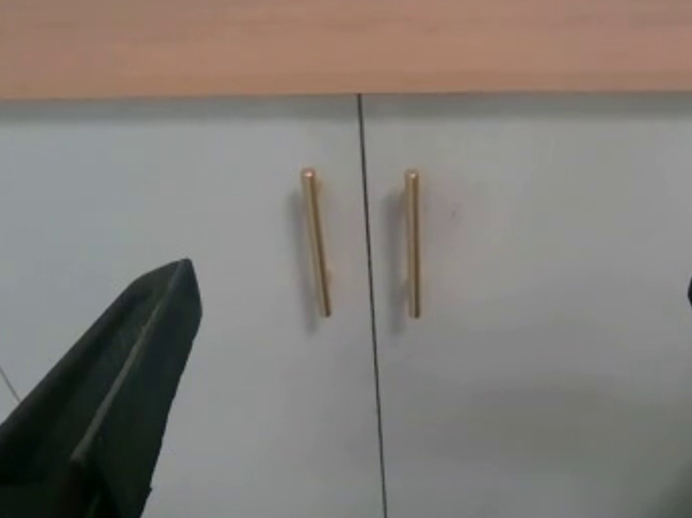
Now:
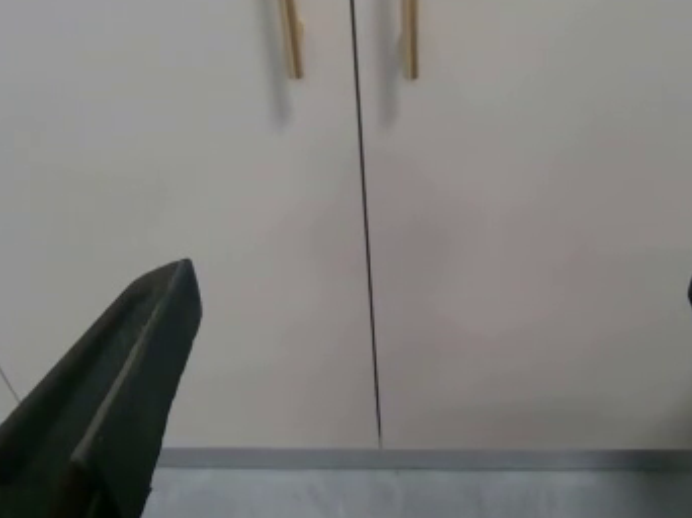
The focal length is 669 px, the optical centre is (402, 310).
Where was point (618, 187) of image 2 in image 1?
[580, 373]
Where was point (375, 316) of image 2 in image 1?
[384, 454]
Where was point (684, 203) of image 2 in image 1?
[635, 384]
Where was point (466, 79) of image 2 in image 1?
[458, 306]
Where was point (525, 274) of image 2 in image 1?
[507, 428]
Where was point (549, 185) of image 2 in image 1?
[525, 372]
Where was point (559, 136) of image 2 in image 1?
[532, 341]
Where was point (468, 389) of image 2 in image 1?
[461, 504]
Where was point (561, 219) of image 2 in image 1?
[535, 393]
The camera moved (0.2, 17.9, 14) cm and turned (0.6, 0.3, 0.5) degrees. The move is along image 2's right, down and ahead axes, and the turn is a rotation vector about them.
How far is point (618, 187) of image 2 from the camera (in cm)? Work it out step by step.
Same point in image 1: (580, 373)
Lens distortion: small
With the camera's turn undone = (580, 373) rotated by (-0.6, -0.3, -0.5) degrees = (577, 378)
Shift in y = 378 - 187 = 191 px
Pixels from centre = 378 - 310 = 68 px
Depth = (focal length * move down - pixels from centre * move ahead) / shift = (669 * 17.9 - 68 * 14) / 191 = (11975.1 - 952) / 191 = 11023.1 / 191 = 57.7 cm
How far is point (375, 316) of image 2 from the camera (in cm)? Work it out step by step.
Same point in image 1: (384, 454)
Lens distortion: small
With the camera's turn undone = (384, 454) rotated by (-0.6, -0.3, -0.5) degrees = (382, 462)
Shift in y = 462 - 316 = 146 px
Pixels from centre = 462 - 310 = 152 px
Depth = (focal length * move down - pixels from centre * move ahead) / shift = (669 * 17.9 - 152 * 14) / 146 = (11975.1 - 2128) / 146 = 9847.1 / 146 = 67.4 cm
